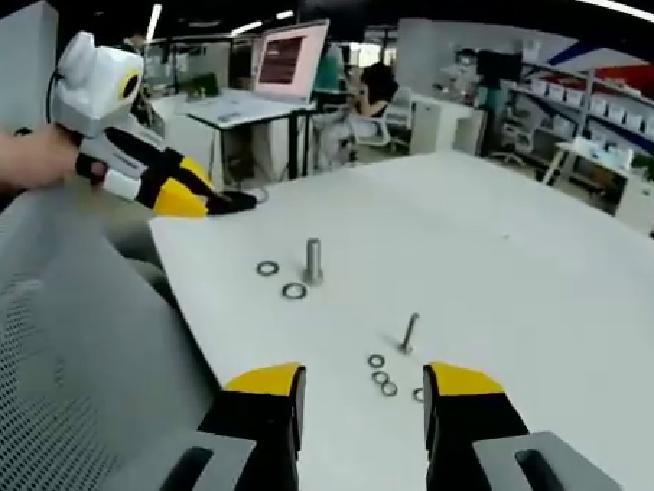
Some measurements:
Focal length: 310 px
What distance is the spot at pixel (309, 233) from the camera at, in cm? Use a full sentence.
From the viewpoint of this photo, the spot at pixel (309, 233) is 54.6 centimetres away.

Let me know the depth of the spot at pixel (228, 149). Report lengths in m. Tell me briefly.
The spot at pixel (228, 149) sits 2.232 metres from the camera.

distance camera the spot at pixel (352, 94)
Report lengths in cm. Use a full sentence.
The z-distance from the camera to the spot at pixel (352, 94) is 222.9 centimetres.

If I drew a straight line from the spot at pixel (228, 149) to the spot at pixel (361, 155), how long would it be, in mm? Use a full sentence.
The estimated distance from the spot at pixel (361, 155) to the spot at pixel (228, 149) is 1353 millimetres.

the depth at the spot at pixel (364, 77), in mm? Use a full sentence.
In camera coordinates, the spot at pixel (364, 77) has a depth of 2117 millimetres.

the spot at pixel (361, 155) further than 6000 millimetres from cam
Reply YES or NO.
NO.

